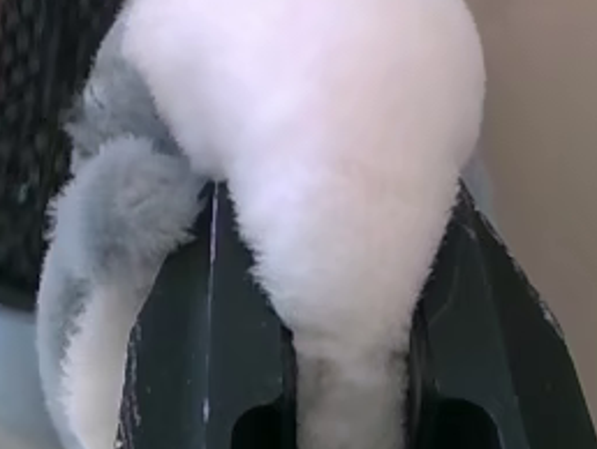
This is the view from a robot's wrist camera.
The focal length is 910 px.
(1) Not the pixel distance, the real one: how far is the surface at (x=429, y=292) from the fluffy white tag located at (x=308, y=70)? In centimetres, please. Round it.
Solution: 3 centimetres
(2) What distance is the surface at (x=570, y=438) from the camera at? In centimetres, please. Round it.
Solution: 8 centimetres
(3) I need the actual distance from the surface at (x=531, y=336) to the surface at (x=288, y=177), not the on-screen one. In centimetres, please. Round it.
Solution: 3 centimetres
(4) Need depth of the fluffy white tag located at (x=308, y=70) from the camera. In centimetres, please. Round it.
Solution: 10 centimetres
